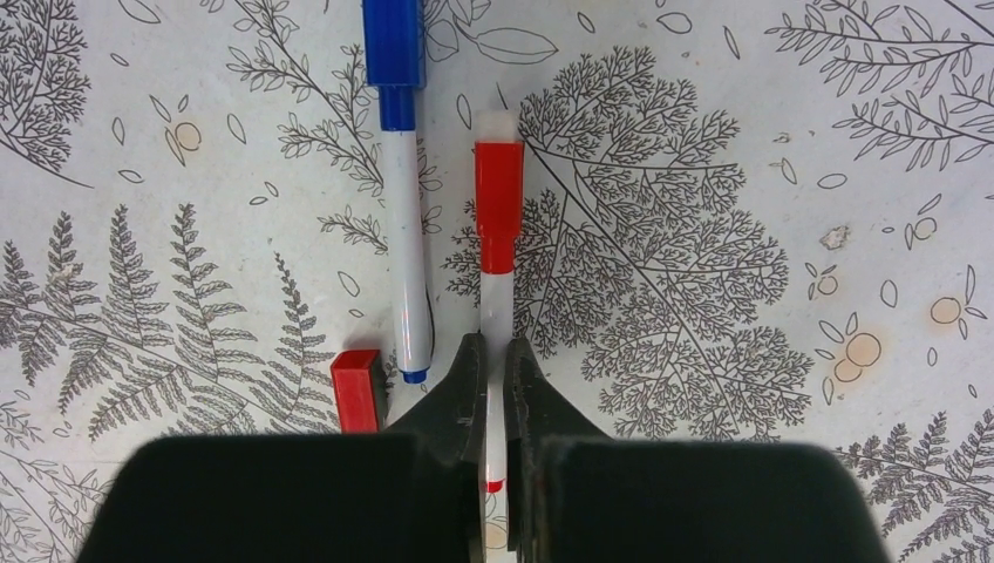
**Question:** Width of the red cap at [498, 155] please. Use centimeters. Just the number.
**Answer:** 1.1

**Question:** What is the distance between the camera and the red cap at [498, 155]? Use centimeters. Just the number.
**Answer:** 12.3

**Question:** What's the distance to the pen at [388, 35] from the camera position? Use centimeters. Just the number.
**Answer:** 11.8

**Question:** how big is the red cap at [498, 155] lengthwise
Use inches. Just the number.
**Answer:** 1.3

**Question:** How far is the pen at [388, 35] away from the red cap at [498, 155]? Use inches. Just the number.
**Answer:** 1.5

